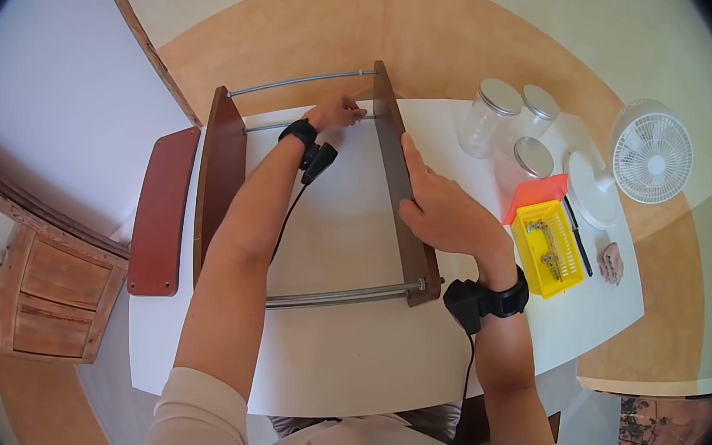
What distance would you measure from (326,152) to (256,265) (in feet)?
0.72

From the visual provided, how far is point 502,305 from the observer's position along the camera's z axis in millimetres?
238

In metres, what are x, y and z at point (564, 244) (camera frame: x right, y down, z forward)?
(0.393, 0.038, 0.391)

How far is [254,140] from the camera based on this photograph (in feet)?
1.76

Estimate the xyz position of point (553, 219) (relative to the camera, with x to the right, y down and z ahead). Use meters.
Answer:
(0.380, -0.008, 0.414)

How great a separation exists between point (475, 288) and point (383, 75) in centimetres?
33.8

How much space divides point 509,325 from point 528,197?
243 mm

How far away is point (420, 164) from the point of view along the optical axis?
0.946 ft

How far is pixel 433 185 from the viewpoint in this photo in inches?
10.45

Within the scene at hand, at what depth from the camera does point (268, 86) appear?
0.41 m

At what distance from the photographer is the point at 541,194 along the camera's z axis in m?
0.39

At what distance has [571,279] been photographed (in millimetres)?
370

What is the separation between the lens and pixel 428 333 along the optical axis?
41.5 centimetres

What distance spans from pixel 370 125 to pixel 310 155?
0.20 m

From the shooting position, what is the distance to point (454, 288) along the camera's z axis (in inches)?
10.24

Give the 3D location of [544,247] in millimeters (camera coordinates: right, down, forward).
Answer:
(362, 45, 420)
